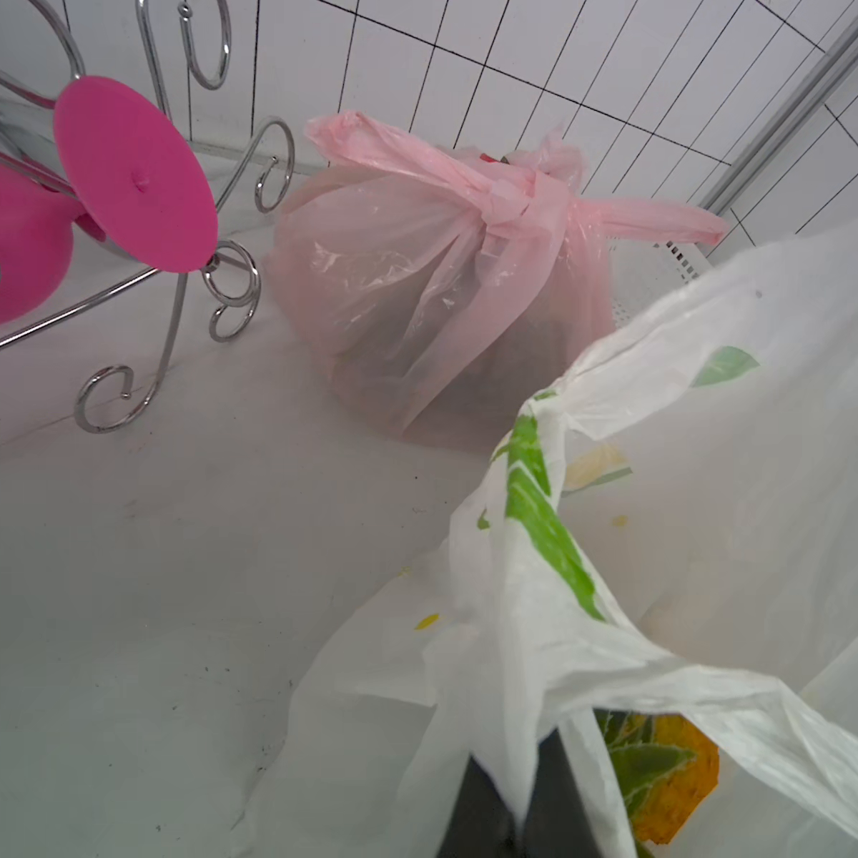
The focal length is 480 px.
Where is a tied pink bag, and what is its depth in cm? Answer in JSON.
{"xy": [440, 266], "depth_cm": 32.6}
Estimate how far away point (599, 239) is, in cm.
32.6
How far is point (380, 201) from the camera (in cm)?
31.0
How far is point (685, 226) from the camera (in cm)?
33.9
